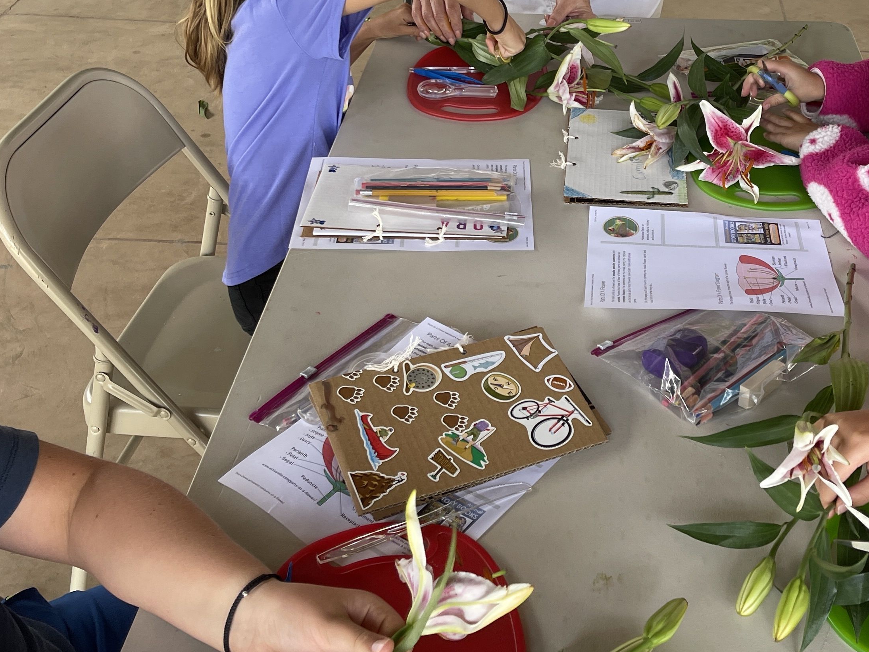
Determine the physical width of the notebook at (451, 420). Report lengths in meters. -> 0.13
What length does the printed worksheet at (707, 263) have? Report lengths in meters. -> 0.27
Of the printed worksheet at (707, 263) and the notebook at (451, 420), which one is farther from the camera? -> printed worksheet
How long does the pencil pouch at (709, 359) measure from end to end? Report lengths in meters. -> 0.22
